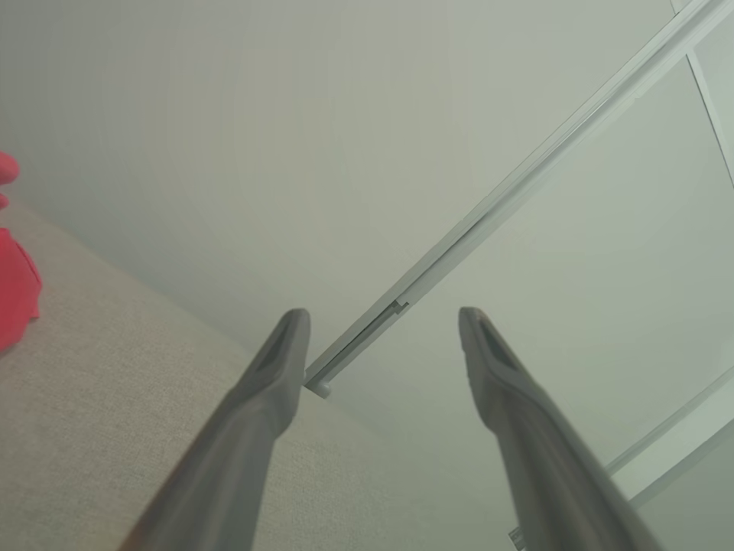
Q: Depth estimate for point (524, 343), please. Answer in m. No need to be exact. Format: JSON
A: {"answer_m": 0.90}
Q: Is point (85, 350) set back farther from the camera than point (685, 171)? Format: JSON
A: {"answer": false}
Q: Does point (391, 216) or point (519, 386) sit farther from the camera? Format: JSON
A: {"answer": "point (391, 216)"}
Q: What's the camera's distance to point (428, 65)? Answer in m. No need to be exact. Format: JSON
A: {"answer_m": 0.60}
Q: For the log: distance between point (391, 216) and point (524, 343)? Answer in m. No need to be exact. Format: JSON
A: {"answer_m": 0.48}
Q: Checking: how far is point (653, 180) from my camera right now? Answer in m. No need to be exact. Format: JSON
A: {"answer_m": 0.77}
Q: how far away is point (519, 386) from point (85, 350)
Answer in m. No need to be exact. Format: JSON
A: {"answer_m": 0.31}
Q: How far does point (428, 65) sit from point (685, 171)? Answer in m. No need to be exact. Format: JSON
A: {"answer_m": 0.63}
